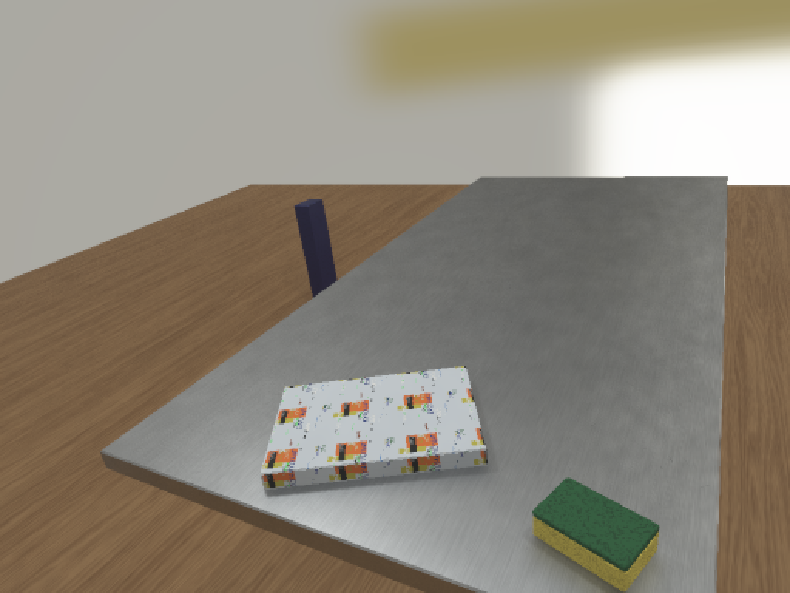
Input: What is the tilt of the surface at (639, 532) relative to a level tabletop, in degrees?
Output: 0
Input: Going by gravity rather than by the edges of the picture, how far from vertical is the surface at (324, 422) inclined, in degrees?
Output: 90
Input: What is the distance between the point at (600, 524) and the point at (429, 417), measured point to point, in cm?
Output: 22
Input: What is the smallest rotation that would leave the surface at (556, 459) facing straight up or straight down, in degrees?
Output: 0
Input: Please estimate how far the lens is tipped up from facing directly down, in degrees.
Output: 66
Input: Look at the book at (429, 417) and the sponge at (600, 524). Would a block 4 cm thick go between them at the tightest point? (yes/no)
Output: yes
